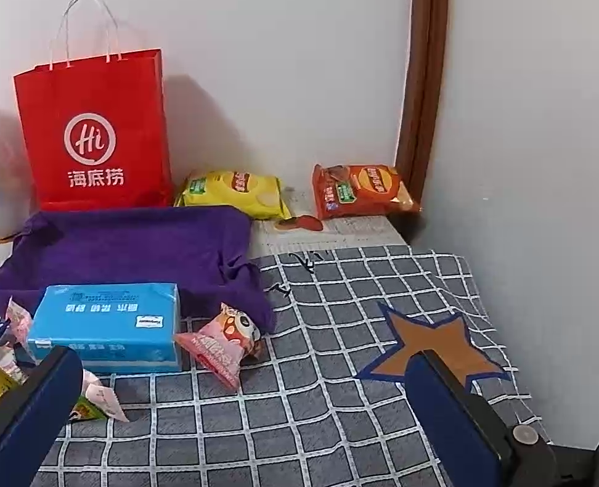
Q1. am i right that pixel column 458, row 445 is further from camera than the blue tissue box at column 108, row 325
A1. No

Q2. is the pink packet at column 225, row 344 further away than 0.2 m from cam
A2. Yes

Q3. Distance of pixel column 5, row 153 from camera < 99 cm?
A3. Yes

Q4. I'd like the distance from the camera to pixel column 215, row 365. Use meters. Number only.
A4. 0.345

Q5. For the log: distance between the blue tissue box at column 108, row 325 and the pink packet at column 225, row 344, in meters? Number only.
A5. 0.116

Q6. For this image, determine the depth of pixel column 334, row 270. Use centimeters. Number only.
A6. 53.0

